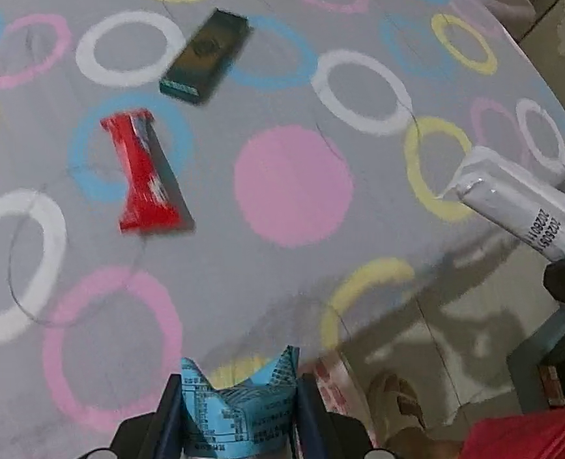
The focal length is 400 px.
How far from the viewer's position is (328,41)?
1.278 feet

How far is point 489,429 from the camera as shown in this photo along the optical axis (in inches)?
18.91

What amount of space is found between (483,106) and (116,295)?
43.2 centimetres

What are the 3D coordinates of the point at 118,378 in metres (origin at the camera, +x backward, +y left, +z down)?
(-0.228, 0.105, 0.094)

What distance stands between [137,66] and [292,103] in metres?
0.142

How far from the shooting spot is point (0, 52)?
0.979 feet

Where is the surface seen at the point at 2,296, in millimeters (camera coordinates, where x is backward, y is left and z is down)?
(-222, 190, 41)

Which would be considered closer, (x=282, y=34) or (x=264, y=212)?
(x=264, y=212)

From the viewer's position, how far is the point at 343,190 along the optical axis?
318mm

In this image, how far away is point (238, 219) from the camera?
0.286 m

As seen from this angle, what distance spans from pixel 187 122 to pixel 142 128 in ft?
0.142

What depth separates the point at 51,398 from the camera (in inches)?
8.29

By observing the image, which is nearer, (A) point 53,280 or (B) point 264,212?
(A) point 53,280

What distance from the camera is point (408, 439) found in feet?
1.957

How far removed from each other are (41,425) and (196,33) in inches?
13.54

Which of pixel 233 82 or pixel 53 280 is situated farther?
pixel 233 82

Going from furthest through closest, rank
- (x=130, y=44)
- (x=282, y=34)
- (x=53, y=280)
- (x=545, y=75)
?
(x=545, y=75), (x=282, y=34), (x=130, y=44), (x=53, y=280)

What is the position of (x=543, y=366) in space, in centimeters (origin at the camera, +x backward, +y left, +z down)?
(-71.4, -58.9, 27.5)

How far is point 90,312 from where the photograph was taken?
236 mm

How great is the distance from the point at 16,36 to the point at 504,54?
2.037 feet

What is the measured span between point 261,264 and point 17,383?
0.189 metres

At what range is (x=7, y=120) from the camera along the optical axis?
0.274 metres

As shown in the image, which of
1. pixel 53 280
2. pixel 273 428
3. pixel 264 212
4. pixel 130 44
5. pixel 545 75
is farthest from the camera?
pixel 545 75
